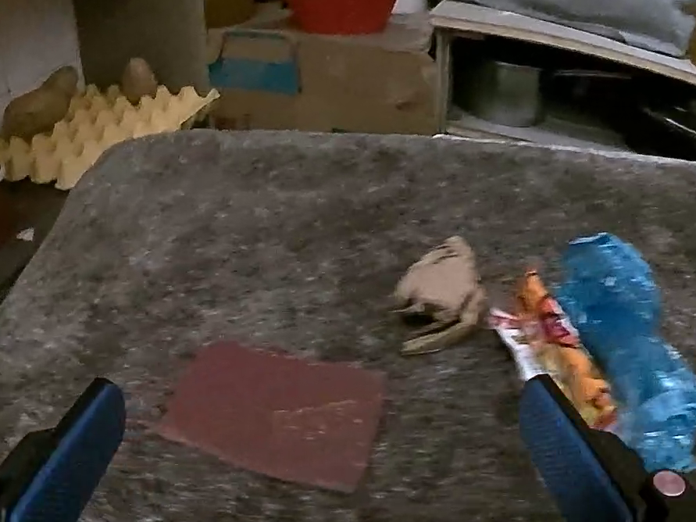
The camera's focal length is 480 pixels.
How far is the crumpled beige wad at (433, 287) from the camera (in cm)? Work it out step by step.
Physical size ≈ 4.5 cm
Endpoints: (423, 254), (451, 345)
Size in pixels = √((451 − 423)² + (345 − 254)²) = 95 px
Depth = focal length × physical size ÷ size in pixels = 480 × 4.5 ÷ 95 = 22.7 cm
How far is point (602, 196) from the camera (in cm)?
32.5
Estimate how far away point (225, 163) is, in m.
0.360
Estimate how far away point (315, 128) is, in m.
0.704
